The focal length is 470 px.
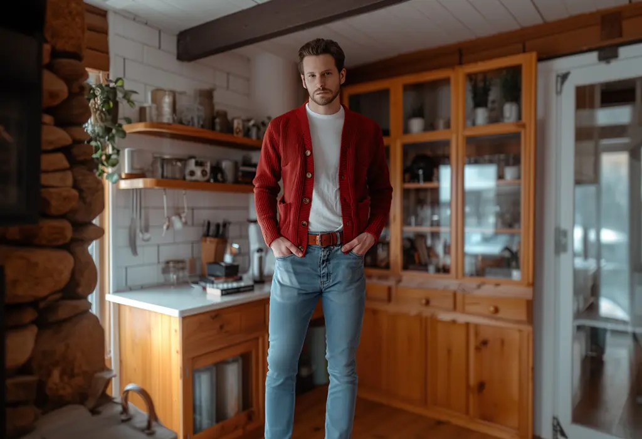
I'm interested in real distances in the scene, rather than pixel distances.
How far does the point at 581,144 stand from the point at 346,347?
176 cm

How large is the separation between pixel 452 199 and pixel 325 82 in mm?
1451

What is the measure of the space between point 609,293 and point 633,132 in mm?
796

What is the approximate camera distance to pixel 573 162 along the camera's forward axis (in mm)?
2412

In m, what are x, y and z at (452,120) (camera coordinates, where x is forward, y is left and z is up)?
(2.57, -0.72, 0.54)

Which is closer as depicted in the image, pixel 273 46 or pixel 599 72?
pixel 599 72

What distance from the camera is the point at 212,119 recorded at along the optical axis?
2.58 m

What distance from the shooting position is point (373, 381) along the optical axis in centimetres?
288

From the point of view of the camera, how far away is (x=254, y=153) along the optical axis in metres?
2.97

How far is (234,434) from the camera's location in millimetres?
2232

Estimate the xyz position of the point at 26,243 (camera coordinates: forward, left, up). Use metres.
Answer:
(1.43, 0.91, -0.07)

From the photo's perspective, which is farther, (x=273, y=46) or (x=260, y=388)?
(x=273, y=46)

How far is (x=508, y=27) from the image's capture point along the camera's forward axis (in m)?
2.57

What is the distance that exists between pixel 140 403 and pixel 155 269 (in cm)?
66

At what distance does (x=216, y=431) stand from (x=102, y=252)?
3.35ft

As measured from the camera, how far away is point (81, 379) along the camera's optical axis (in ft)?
5.11

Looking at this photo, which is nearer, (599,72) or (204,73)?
(599,72)

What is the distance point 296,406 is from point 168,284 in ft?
3.43

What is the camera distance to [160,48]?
2.51m

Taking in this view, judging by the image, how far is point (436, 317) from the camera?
264cm

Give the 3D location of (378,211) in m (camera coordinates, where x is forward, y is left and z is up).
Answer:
(1.54, -0.19, 0.03)
